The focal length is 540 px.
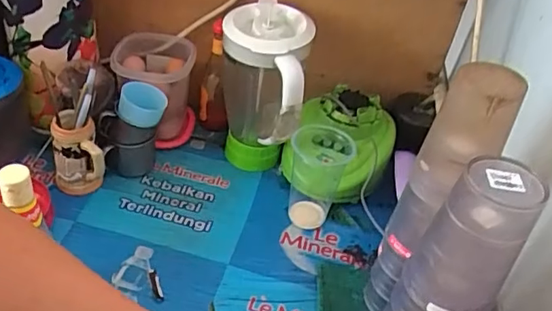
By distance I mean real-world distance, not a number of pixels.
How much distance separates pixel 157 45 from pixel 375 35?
15.08 inches

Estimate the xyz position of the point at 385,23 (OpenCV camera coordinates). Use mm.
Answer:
(170, -209, 901)

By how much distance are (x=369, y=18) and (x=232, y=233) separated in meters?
0.41

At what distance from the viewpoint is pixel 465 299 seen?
0.50 m

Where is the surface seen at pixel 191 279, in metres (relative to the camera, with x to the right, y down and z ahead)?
(-0.121, 0.176, 0.756)

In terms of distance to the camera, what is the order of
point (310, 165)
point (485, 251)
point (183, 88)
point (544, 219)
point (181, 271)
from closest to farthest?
1. point (485, 251)
2. point (544, 219)
3. point (181, 271)
4. point (310, 165)
5. point (183, 88)

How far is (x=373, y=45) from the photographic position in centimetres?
94.1

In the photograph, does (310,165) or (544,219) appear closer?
(544,219)

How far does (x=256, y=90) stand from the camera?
83.4 centimetres

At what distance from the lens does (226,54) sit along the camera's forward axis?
2.715 feet

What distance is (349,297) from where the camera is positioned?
771 millimetres

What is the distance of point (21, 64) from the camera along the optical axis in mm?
875

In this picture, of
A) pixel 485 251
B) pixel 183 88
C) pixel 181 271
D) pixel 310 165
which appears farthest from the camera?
pixel 183 88

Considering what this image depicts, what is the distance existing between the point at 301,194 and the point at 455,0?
0.37 meters

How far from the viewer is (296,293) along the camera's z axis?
76.0 cm

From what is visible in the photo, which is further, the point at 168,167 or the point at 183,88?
the point at 183,88

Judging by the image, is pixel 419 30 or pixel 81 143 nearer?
pixel 81 143

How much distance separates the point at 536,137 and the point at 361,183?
30.4 centimetres

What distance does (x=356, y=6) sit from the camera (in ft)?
2.89

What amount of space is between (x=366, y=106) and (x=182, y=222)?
353mm

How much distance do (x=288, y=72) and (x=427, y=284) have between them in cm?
36.6

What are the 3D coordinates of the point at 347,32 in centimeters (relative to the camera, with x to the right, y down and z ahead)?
(11.5, -20.2, 92.5)

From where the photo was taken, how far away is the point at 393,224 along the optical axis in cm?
63.4
